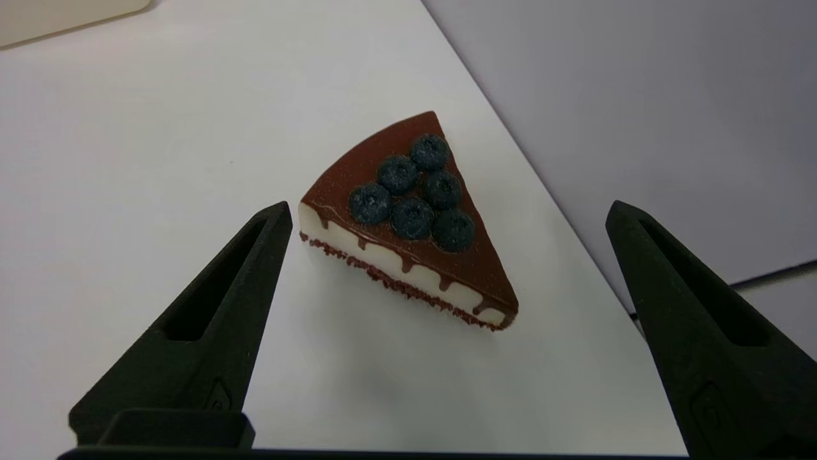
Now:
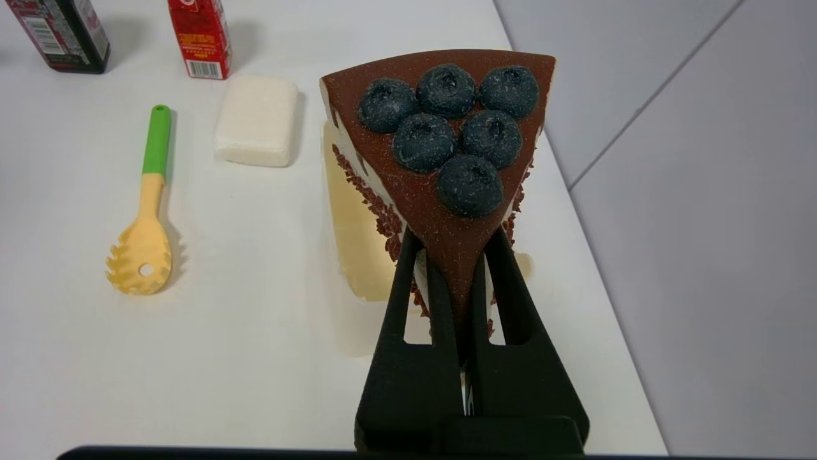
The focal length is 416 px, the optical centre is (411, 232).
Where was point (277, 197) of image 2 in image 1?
out of view
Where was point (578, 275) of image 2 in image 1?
out of view
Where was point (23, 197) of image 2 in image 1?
out of view
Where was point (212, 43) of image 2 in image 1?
out of view
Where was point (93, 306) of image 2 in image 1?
out of view
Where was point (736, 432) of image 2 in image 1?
out of view
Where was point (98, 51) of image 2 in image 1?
out of view
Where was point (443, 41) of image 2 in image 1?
out of view
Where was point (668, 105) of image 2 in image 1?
out of view
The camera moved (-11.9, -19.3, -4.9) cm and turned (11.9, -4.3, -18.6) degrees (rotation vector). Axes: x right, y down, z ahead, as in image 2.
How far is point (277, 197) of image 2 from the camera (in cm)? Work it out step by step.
Match in image 1: out of view, so can't triangulate
Estimated depth ≈ 34.3 cm
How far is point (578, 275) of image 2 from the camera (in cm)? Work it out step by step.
Match in image 1: out of view, so can't triangulate
Estimated depth ≈ 37.3 cm
